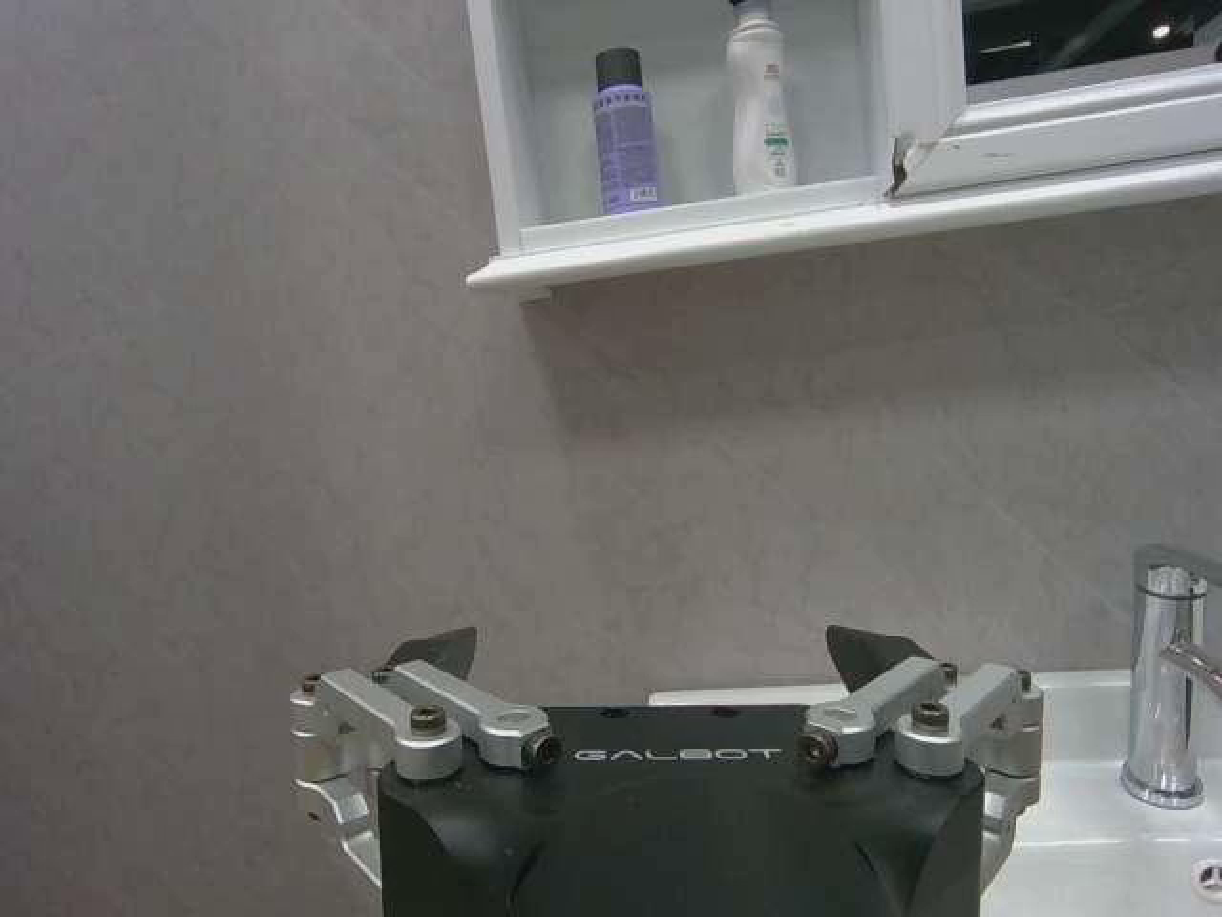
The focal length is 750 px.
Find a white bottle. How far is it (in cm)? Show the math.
Pixel: (760, 98)
Opposite edges: (732, 98), (784, 94)
Span in the image = √((784 - 732)² + (98 - 94)²) = 52 px
Physical span ≈ 3.8 cm
Depth = focal length × physical span / span in the image = 750 × 3.8 / 52 = 54.8 cm
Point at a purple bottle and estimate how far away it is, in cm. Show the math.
Pixel: (625, 130)
Opposite edges: (613, 48), (633, 211)
Span in the image = √((633 - 613)² + (211 - 48)²) = 164 px
Physical span ≈ 12.2 cm
Depth = focal length × physical span / span in the image = 750 × 12.2 / 164 = 55.8 cm
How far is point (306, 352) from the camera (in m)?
0.671
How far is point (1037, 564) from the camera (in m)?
0.613
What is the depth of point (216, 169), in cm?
64.9
